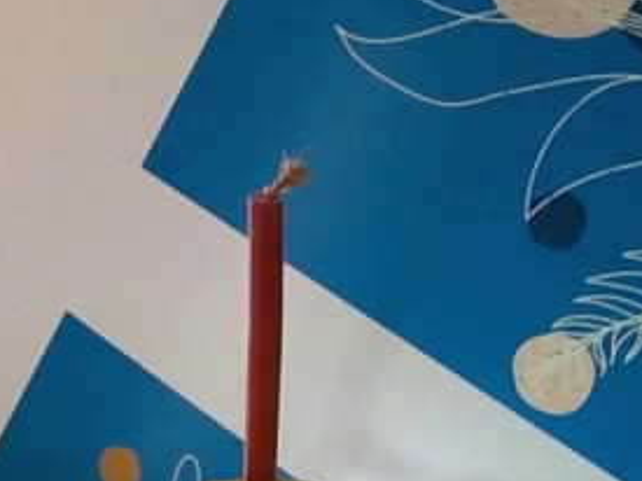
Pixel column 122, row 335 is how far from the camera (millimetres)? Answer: 662 mm
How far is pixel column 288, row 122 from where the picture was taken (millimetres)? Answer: 616 mm
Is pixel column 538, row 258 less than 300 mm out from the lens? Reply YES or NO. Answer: NO
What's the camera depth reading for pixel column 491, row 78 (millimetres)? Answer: 579 mm
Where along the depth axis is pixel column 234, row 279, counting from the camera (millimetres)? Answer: 635 mm
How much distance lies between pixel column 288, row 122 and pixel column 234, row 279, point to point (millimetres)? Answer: 114 mm
